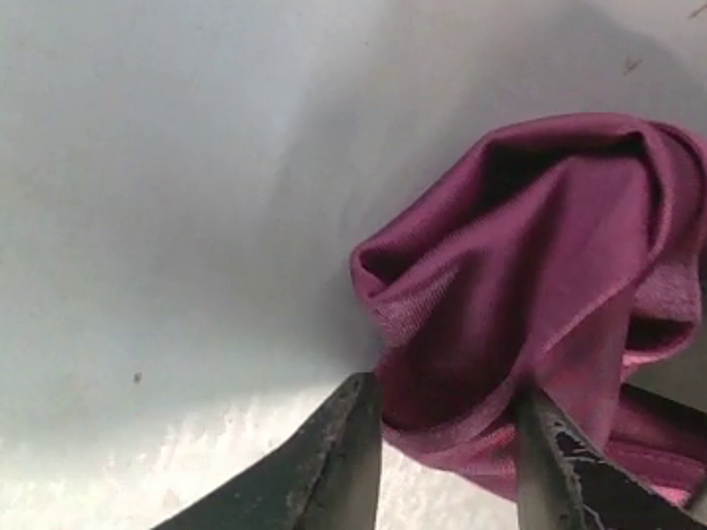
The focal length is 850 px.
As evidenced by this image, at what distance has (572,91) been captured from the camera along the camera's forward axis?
156 millimetres

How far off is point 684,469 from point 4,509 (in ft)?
0.440

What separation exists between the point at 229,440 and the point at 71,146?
0.057 m

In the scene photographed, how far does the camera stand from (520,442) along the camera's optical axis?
0.378 feet

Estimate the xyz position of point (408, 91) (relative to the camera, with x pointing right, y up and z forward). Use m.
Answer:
(0.010, 0.029, 0.142)

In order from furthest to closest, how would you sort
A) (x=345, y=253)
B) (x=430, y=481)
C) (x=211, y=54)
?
(x=430, y=481) → (x=345, y=253) → (x=211, y=54)

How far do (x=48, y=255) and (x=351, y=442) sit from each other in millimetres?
52

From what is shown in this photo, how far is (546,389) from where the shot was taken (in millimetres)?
147

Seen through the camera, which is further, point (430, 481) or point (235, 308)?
point (430, 481)

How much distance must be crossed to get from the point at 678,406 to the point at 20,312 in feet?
0.433

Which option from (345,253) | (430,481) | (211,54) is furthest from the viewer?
(430,481)

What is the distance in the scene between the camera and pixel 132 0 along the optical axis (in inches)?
4.74

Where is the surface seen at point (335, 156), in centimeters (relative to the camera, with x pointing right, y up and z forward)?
(-0.2, 1.8, 14.1)

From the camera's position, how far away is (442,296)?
149 millimetres

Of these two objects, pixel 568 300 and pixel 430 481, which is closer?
pixel 568 300

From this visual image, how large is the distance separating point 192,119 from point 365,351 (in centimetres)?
5.3

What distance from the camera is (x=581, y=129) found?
0.148 metres

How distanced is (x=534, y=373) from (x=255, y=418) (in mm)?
50

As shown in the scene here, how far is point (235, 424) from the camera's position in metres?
0.150

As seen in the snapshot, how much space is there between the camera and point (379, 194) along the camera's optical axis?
147 mm

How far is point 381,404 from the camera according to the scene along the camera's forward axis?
14.7cm

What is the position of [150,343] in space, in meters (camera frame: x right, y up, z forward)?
(-0.032, -0.013, 0.139)
